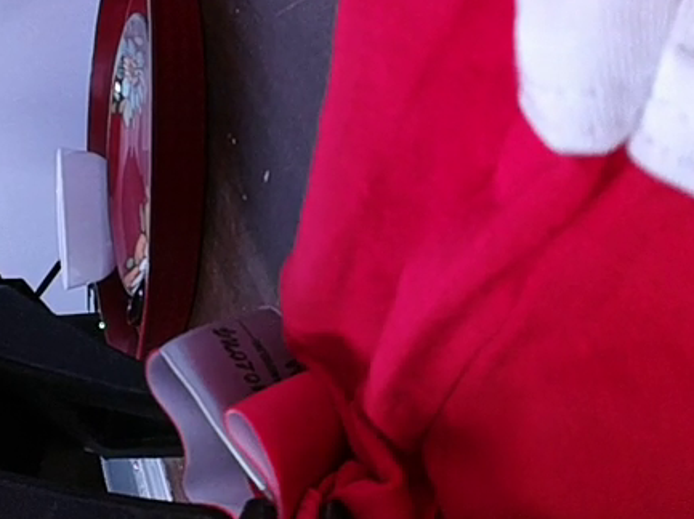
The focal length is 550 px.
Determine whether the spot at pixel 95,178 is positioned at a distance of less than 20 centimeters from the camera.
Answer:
nope
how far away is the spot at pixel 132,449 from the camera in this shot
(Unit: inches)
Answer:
5.7 inches.
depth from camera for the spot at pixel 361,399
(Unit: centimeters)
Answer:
Depth: 10.4 centimeters.
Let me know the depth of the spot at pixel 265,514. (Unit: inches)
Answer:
The depth is 3.3 inches.
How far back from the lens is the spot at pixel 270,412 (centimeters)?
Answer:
Depth: 9.5 centimeters.
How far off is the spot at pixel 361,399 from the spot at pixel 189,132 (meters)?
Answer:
Straight line: 0.159 meters.
